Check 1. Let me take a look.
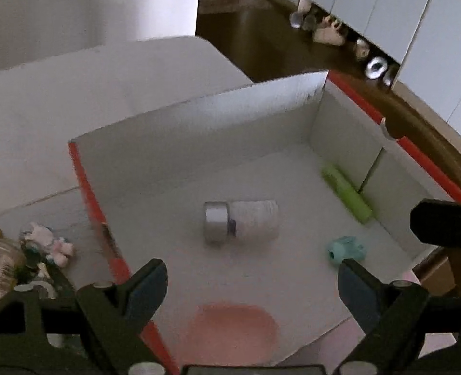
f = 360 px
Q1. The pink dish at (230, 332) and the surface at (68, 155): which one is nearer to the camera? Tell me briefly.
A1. The pink dish at (230, 332), I think.

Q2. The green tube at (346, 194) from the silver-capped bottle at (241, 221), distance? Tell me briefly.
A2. Approximately 13.3 cm.

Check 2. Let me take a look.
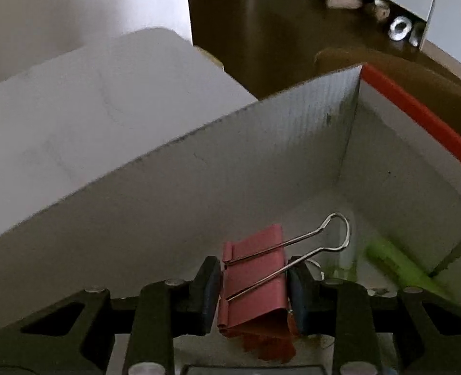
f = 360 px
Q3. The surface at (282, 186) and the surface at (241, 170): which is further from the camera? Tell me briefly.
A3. Probably the surface at (282, 186).

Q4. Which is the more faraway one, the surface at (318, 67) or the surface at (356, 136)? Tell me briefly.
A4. My answer is the surface at (318, 67).

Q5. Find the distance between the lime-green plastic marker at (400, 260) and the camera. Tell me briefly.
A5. About 20.0 cm.

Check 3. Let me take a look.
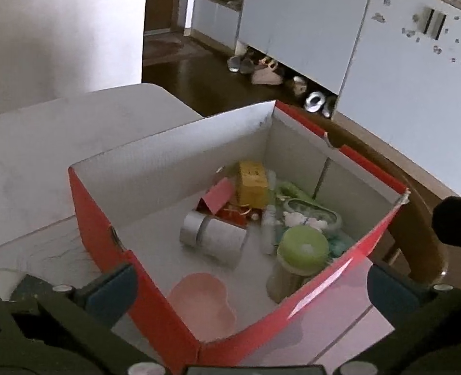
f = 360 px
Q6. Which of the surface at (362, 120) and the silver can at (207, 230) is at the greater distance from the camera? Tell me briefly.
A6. Farther: the surface at (362, 120)

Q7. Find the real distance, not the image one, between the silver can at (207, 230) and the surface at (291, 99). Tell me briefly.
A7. It comes to 203.7 cm.

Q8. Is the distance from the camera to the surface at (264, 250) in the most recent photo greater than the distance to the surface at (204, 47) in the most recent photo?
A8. no

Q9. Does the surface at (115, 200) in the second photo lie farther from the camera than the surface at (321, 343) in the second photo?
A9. no

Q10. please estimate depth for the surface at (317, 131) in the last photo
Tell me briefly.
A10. Maybe 40.8 cm.

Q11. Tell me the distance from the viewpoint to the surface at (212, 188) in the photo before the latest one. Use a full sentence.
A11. The camera is 18.6 cm from the surface at (212, 188) in the photo before the latest one.

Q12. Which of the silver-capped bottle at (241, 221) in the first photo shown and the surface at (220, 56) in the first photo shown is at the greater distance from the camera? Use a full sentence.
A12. My answer is the surface at (220, 56) in the first photo shown.

